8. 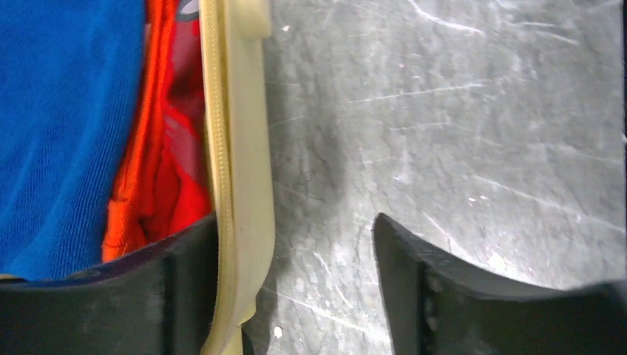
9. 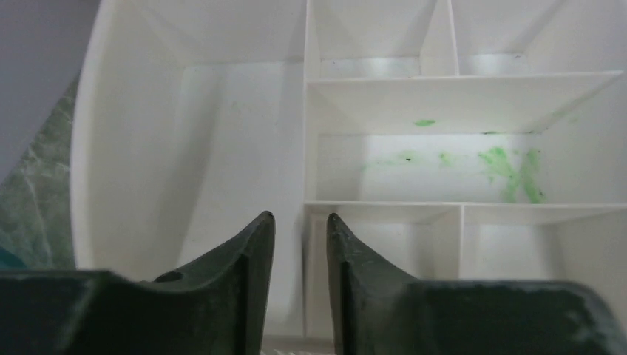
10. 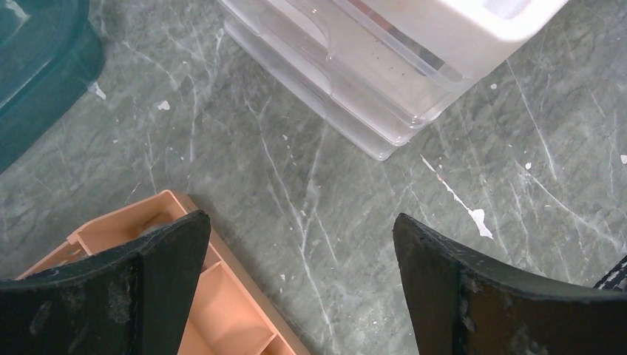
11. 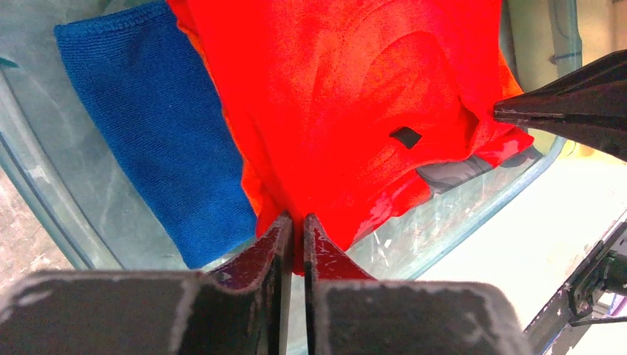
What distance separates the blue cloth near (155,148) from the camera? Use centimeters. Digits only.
17.8

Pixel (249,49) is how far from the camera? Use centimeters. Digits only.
14.3

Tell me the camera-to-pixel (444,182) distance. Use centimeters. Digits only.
23.5

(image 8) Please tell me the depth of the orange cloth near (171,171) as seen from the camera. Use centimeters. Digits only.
16.0

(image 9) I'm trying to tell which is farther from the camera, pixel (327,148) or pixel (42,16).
pixel (42,16)

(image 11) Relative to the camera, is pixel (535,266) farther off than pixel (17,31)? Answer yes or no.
yes

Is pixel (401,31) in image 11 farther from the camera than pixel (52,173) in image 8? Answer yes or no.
yes

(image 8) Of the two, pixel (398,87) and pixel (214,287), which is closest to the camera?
pixel (214,287)

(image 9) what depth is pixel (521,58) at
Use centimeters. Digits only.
18.2

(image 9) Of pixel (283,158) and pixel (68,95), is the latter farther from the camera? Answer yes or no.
yes

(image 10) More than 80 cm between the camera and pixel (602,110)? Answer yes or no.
no

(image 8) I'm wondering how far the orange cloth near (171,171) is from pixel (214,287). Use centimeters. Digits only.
6.6

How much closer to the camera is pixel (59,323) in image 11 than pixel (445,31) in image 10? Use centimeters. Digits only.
10.8

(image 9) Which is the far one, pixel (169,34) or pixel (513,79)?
pixel (169,34)

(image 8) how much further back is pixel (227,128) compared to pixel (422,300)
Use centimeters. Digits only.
3.4

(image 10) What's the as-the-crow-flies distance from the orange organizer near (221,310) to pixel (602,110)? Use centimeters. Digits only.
45.6

